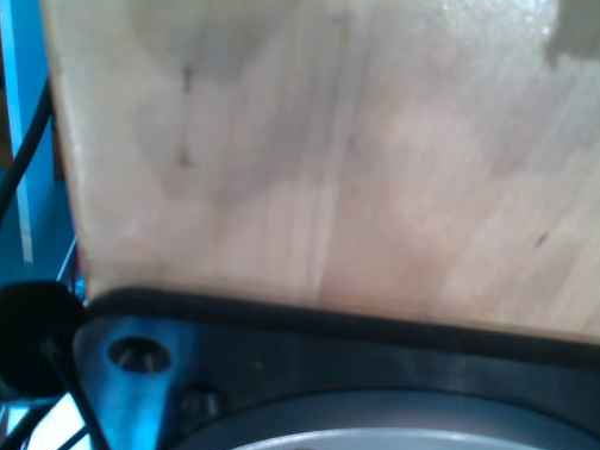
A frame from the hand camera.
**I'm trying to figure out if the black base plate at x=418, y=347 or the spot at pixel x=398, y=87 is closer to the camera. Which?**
The spot at pixel x=398, y=87

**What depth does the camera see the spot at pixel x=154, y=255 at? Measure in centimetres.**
Around 12.8 cm

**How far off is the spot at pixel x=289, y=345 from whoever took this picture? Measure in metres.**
Around 0.135 m

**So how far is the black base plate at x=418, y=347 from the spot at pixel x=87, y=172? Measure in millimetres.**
Around 66 mm

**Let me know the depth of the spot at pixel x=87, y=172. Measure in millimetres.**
Around 116 mm

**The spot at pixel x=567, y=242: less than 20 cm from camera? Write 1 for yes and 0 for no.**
1

